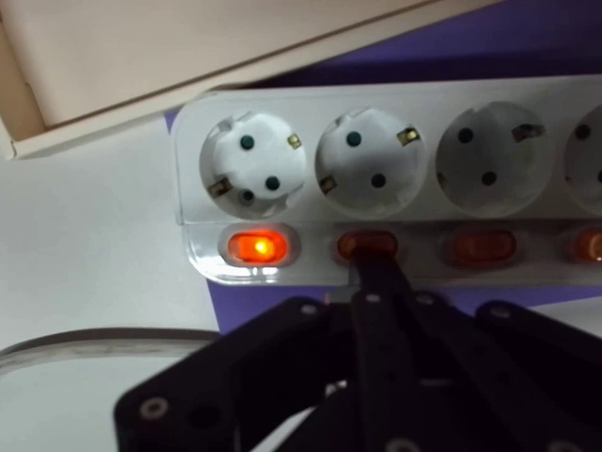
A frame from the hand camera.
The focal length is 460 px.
At what distance from the camera does the white power strip located at [320, 276] appear? Answer in inches.
6.7 inches.

Tell me the distance from the camera to the surface at [309, 49]. Answer in inches.
7.5 inches.

the surface at [40, 175] or the surface at [333, 279] nearer to camera
The surface at [333, 279].

Which one is more distant from the lens: the surface at [152, 255] or the surface at [555, 348]?
The surface at [152, 255].

camera to the surface at [179, 340] distance pls
Answer in inches.
8.8 inches.

Depth to the surface at [95, 345], please. Answer in inches.
8.8 inches.

How far apart, point to point, are the surface at [555, 348] and the white power strip located at [320, 276]? Answer in inches.
3.2 inches.

